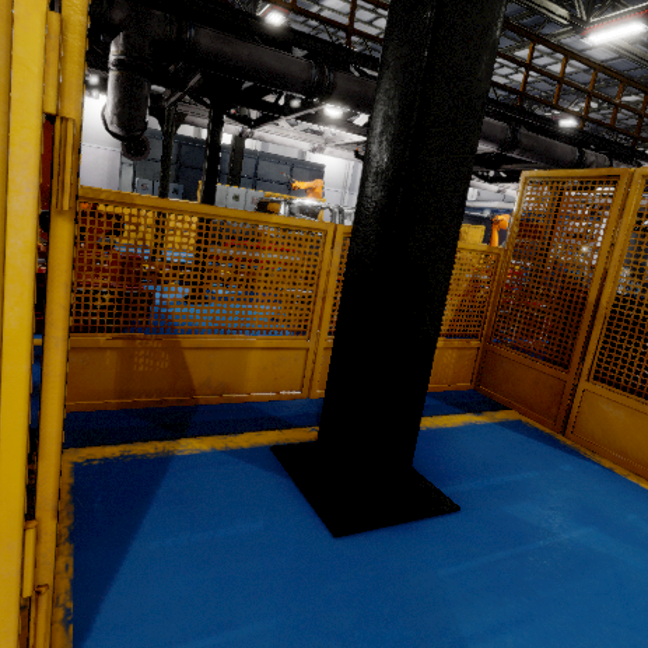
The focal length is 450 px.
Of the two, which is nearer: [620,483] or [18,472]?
[18,472]

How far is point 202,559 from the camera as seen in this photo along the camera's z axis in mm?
1990

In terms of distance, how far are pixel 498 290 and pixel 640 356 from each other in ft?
4.39

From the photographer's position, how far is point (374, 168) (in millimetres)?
2367

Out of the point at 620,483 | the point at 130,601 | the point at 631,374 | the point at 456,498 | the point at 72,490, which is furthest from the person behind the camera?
the point at 631,374

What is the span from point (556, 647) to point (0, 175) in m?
2.48

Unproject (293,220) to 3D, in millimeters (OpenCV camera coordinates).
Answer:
(-249, -801, 3363)

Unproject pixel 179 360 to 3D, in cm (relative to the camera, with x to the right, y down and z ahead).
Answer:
(-108, 26, 326)

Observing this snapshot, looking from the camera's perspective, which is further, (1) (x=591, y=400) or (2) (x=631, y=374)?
(1) (x=591, y=400)

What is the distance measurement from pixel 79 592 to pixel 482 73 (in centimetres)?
287

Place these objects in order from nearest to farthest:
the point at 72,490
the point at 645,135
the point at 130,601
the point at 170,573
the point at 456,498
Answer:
the point at 130,601
the point at 170,573
the point at 72,490
the point at 456,498
the point at 645,135

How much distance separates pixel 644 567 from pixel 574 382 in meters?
1.72

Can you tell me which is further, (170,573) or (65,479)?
(65,479)

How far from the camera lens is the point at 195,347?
3290 mm

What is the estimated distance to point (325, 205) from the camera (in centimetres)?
873

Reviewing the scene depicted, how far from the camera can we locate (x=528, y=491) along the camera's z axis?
10.1 feet

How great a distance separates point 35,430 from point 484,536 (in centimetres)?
264

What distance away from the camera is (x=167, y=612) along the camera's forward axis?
1713mm

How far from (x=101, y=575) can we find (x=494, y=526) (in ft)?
6.57

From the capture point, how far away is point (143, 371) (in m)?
3.15

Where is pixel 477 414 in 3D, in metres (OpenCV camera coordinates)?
(1.36, 0.80, 4.22)

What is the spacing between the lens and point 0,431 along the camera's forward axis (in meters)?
1.00

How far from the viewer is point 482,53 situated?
7.08ft
